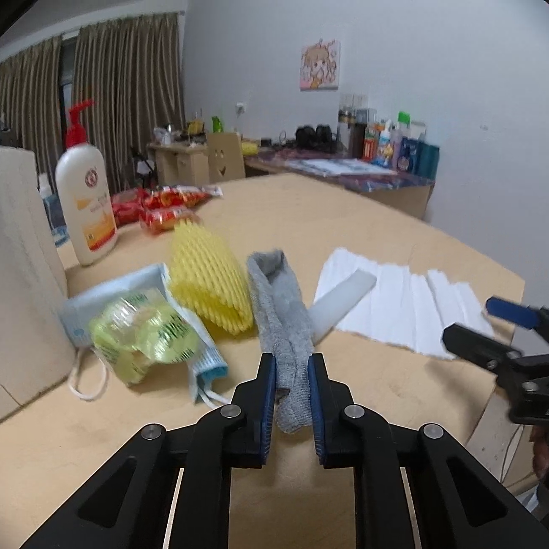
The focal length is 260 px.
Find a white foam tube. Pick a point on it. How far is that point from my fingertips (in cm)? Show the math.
Where the fingertips would meet: at (289, 361), depth ~ 13.1 cm
White foam tube: at (342, 296), depth ~ 21.5 cm
Ahead = object depth - fingertip depth = 21.5 - 13.1 = 8.4 cm
Right of the fingertips ~ 4.4 cm
Down from the fingertips ~ -3.3 cm
Total distance = sqrt(ahead**2 + right**2 + down**2) = sqrt(8.4**2 + 4.4**2 + (-3.3)**2) = 10.0 cm
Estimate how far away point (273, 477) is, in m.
0.106
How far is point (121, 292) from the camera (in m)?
0.147
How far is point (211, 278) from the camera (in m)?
0.157
